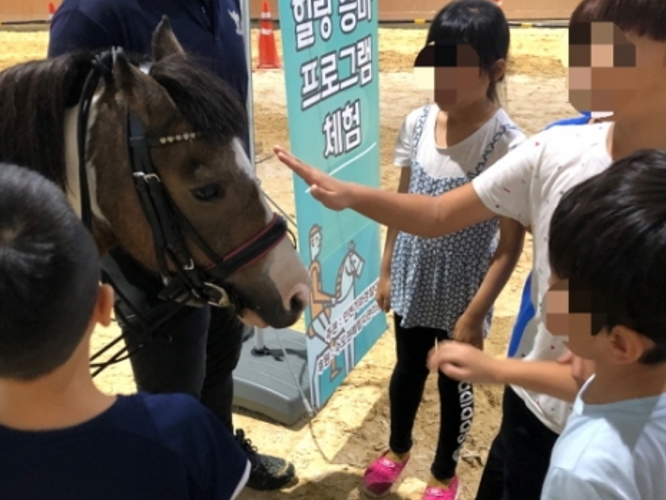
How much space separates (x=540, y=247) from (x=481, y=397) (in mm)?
1835

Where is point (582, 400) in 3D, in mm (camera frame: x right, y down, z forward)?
(374, 226, 1013)

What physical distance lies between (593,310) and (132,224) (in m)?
1.00

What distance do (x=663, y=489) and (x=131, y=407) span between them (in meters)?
0.72

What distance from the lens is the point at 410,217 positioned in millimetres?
1636

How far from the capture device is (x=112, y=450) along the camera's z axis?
81cm

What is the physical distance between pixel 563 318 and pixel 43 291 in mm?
687

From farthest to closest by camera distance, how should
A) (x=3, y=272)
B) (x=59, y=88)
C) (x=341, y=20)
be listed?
(x=341, y=20) → (x=59, y=88) → (x=3, y=272)

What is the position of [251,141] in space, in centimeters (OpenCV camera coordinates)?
(-27, -36, 224)

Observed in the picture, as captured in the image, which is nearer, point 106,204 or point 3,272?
point 3,272

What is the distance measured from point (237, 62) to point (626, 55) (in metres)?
1.15

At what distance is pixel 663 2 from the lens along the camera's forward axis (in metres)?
1.19

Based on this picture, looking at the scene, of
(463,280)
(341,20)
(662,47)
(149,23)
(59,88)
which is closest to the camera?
(662,47)

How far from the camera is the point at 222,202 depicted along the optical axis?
150 centimetres

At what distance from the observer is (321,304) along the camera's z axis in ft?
8.71

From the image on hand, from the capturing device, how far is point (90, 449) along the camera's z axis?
2.63 feet

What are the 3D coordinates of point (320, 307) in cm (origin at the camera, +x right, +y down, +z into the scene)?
(-5, 23, 265)

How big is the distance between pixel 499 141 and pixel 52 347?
1.56 m

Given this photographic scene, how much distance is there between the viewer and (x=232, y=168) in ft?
4.90

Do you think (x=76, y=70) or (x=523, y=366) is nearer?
(x=523, y=366)

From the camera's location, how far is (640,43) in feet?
4.01

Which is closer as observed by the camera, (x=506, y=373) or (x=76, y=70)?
(x=506, y=373)

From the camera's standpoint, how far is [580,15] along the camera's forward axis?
139cm
